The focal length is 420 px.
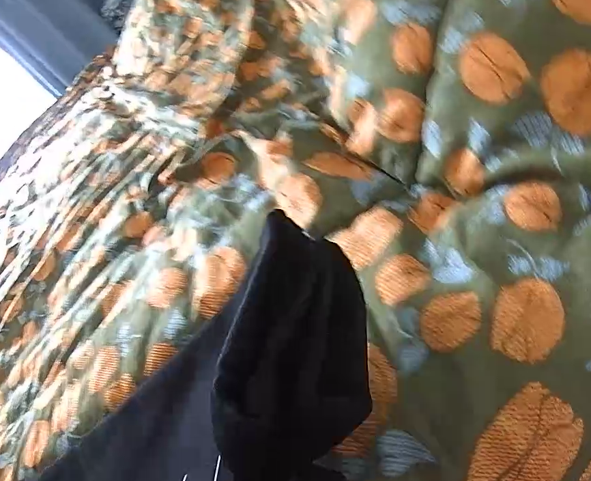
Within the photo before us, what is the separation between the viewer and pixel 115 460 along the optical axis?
21.0 cm

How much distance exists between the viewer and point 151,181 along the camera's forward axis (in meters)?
0.47

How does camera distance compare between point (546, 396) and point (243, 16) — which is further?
point (243, 16)

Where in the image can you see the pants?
[290,348]

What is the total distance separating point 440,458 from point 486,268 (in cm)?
8.7

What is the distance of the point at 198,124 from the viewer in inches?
17.34

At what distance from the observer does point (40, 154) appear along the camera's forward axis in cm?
104.2

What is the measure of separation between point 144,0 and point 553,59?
95.7cm

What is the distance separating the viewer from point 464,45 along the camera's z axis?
198 millimetres

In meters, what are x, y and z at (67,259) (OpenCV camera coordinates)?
(-0.302, 0.015, 0.501)

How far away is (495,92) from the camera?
19.0 cm

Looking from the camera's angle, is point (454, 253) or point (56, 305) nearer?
point (454, 253)

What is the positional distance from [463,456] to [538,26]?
207 mm

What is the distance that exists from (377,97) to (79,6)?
2278 millimetres

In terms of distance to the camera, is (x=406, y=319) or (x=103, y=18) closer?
(x=406, y=319)

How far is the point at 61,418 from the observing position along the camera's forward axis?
0.30 m

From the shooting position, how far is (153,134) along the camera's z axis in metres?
0.57

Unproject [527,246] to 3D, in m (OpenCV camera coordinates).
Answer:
(0.109, -0.002, 0.176)
